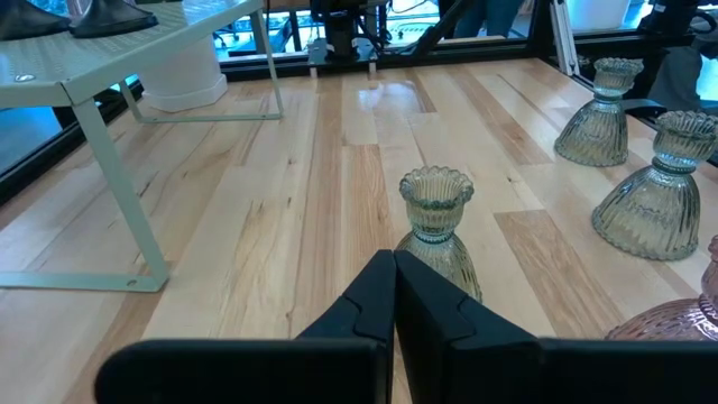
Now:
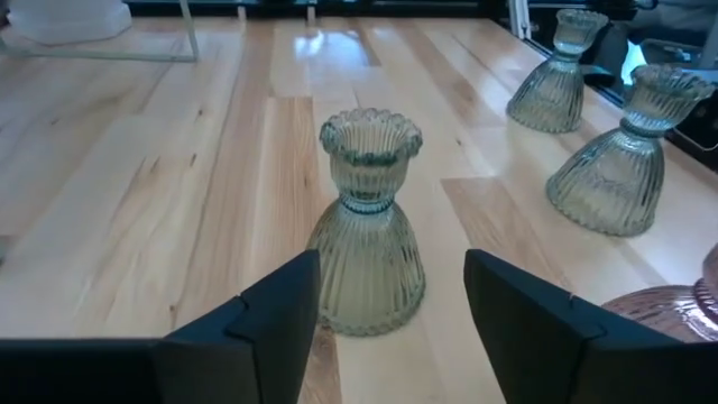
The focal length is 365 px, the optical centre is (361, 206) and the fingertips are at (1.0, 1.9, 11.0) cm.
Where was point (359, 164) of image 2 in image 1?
[428, 208]
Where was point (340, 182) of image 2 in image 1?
[414, 220]
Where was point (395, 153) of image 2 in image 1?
[454, 200]
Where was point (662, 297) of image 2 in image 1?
[679, 311]
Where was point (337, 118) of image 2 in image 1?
[410, 175]
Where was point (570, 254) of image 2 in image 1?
[612, 276]
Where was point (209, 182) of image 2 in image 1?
[303, 219]
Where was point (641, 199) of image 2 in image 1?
[678, 226]
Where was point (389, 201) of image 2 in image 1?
[450, 233]
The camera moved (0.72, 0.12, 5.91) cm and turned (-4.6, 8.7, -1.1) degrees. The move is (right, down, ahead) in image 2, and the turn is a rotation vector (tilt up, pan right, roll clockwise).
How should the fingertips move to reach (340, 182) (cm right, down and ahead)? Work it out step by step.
Same point in image 1: (414, 220)
Lens distortion: small
Without the rotation = (414, 220) rotated by (4.6, -8.7, 1.1) degrees = (358, 191)
Parallax in x = 358 - 340 = 18 px
Pixels from centre = 358 - 361 = -3 px
Depth = (focal length · move right - pixels from centre · move ahead) / parallax = (365 · 0.72 - (-3) · 5.91) / 18 = (262.8 - (-17.73)) / 18 = 280.53 / 18 = 15.6 cm
Right of the camera = (x - centre x) · depth / focal length = (340 - 361) · 15.6 / 365 = -0.9 cm
Down from the camera = (y - centre y) · depth / focal length = (182 - 206) · 15.6 / 365 = -1.0 cm
From the fingertips = (right, down, depth) - fingertips = (-0.9, -1.0, 15.6) - (1.0, 1.9, 11.0) = (-1.9, -2.9, 4.6) cm
Between the fingers? no
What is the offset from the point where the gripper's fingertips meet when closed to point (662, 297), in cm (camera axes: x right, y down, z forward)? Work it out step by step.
Same point in image 1: (679, 311)
Lens distortion: small
Without the rotation = (679, 311) rotated by (4.6, -8.7, 1.1) degrees = (586, 275)
Parallax in x = 586 - 662 = -76 px
Pixels from centre = 586 - 361 = 225 px
Depth = (focal length · move right - pixels from centre · move ahead) / parallax = (365 · 0.72 - 225 · 5.91) / (-76) = (262.8 - 1329.75) / (-76) = -1066.95 / (-76) = 14.0 cm
Right of the camera ≈ 11.7 cm
Down from the camera ≈ 3.6 cm
From the fingertips = (right, down, depth) - fingertips = (11.7, 3.6, 14.0) - (1.0, 1.9, 11.0) = (10.7, 1.7, 3.0) cm
Between the fingers? no
